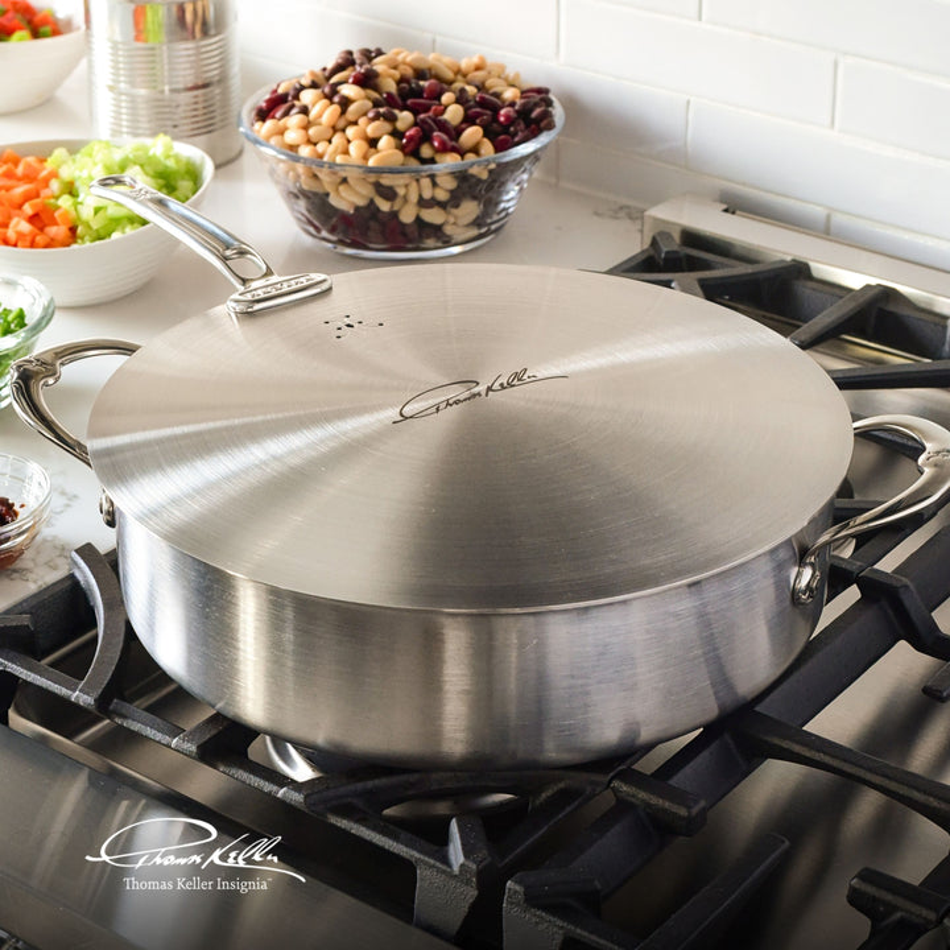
Input: In this image, which is closer: the brushed steel pot body seen at (466,663) or the glass bowl of beans seen at (401,149)?
Output: The brushed steel pot body
Input: how long is the pot lid actually, not in the image
Output: 12.4 in
Input: Give me the longest visible dimension of the glass bowl of beans seen at (401,149).
Output: 6.9 in
